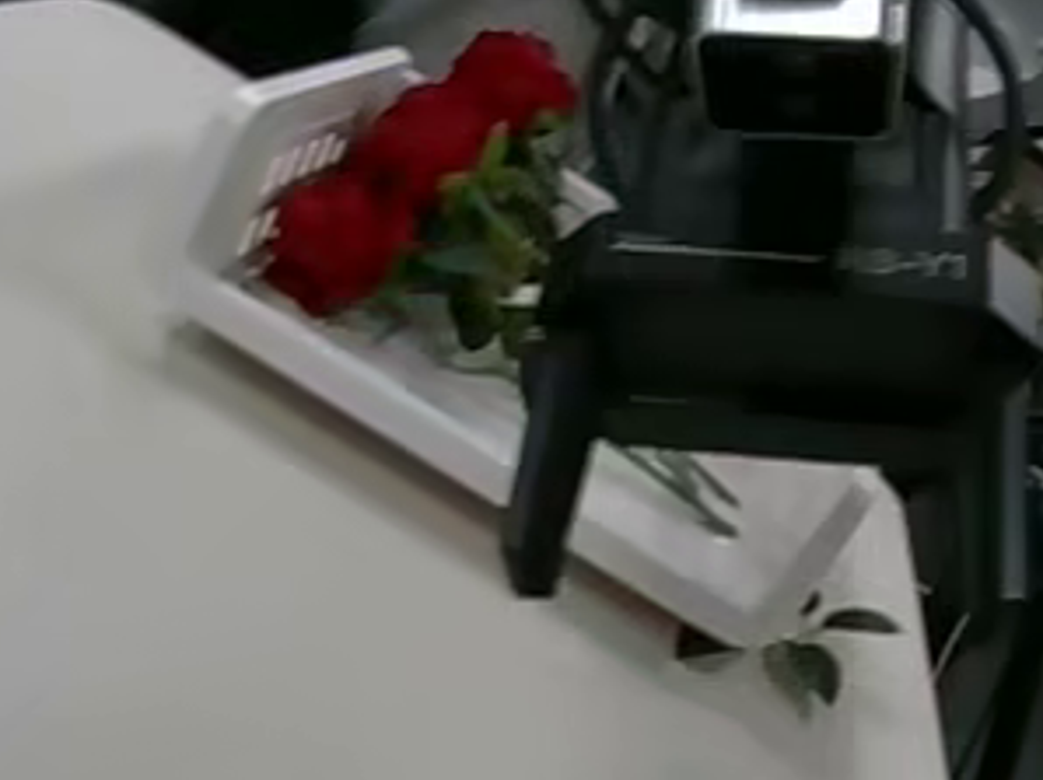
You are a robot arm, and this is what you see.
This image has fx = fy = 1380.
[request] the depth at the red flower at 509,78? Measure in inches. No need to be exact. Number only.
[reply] 32
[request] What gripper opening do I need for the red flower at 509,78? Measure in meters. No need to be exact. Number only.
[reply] 0.06
